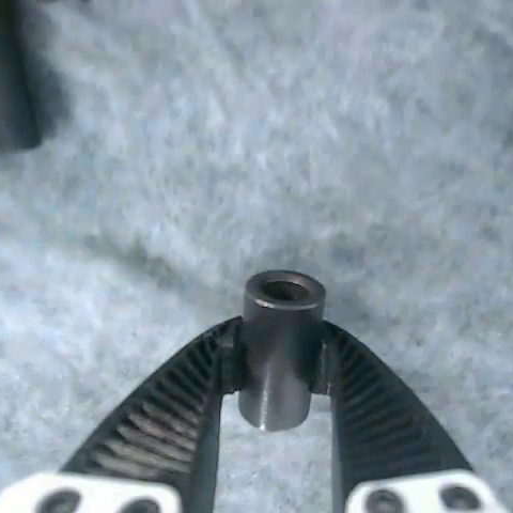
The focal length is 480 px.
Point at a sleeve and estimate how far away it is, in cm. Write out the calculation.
Pixel: (278, 374)
Edges: (282, 270), (282, 430)
Apparent size = 430 - 270 = 160 px
Physical size: about 3.8 cm
Distance = focal length * physical size / apparent size = 480 * 3.8 / 160 = 11.4 cm
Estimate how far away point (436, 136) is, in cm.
11.2
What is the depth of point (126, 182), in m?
0.115
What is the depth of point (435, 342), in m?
0.130
